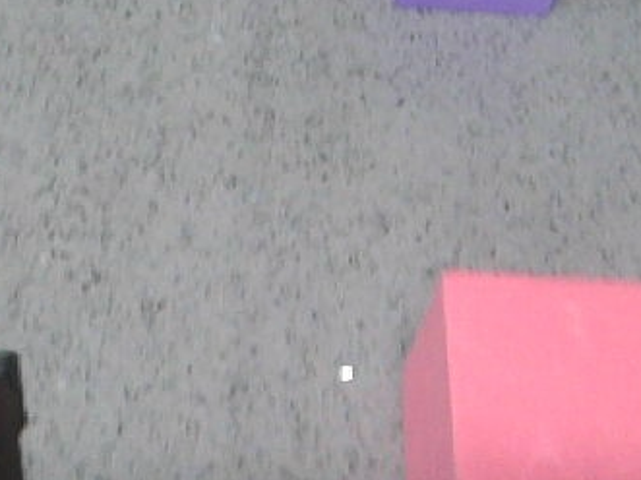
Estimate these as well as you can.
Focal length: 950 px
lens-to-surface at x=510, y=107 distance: 33.6 centimetres
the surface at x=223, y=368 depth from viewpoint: 27.5 centimetres
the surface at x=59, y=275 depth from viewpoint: 28.6 centimetres
